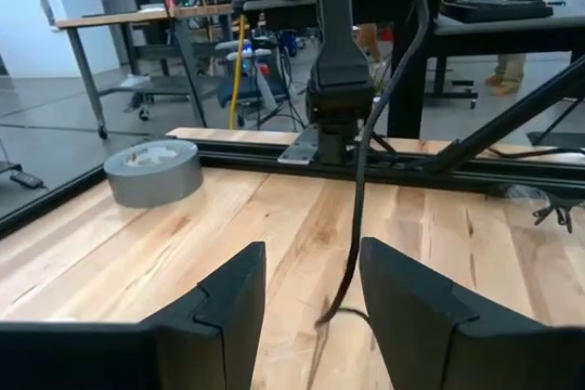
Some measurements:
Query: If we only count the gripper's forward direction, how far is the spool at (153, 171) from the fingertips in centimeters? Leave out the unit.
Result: 35.9
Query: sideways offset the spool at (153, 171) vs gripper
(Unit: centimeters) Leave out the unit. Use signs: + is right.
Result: -18.2
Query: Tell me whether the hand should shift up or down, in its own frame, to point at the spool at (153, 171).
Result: down
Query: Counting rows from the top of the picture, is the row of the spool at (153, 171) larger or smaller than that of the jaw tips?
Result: smaller
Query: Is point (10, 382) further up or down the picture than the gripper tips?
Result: down
